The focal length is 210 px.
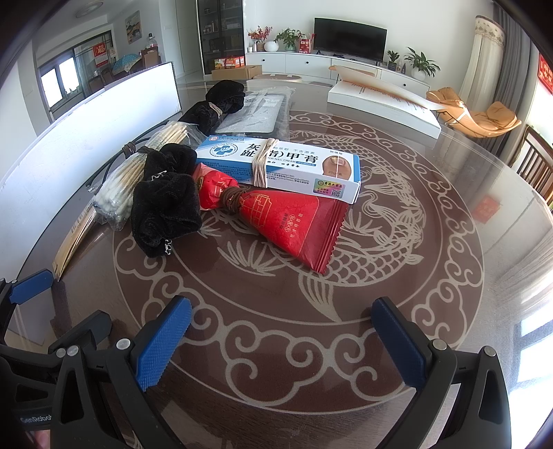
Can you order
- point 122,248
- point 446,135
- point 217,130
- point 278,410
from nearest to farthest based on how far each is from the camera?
1. point 278,410
2. point 122,248
3. point 217,130
4. point 446,135

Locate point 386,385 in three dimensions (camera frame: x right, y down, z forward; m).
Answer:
(0.064, 0.089, 0.092)

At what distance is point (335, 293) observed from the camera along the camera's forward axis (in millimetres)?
129

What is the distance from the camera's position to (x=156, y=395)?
0.086 metres

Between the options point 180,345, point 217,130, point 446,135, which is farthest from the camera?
point 446,135

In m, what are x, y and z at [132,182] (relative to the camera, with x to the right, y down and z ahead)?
(-0.135, -0.049, 0.156)

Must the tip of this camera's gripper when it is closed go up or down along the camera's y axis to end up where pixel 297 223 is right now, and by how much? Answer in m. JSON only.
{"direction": "up", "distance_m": 0.044}

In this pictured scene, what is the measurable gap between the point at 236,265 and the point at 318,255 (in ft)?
0.180

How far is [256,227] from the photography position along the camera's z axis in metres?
0.142

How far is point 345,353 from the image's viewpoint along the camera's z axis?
0.349 feet

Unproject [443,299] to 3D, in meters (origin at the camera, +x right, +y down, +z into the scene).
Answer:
(0.124, 0.048, 0.120)

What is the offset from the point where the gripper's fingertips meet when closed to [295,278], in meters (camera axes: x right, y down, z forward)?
(0.009, -0.009, 0.006)

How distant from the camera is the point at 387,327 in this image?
0.093 meters

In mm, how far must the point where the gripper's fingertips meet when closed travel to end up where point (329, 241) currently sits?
46

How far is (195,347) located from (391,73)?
286.5 centimetres

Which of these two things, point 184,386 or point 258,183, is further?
point 258,183

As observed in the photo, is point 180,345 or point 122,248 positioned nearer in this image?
point 180,345

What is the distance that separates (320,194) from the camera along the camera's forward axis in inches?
6.86

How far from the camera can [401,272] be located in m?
0.136

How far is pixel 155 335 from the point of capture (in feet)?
0.238

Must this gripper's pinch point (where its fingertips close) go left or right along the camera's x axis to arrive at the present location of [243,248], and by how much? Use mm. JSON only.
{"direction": "left", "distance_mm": 27}

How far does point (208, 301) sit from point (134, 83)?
29.0 cm

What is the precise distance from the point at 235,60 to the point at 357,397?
10.539 ft

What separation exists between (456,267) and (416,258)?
46 mm

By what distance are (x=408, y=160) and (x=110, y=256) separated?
34.5 cm

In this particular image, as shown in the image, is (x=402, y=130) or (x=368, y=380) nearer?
(x=368, y=380)

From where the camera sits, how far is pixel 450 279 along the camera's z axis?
129mm
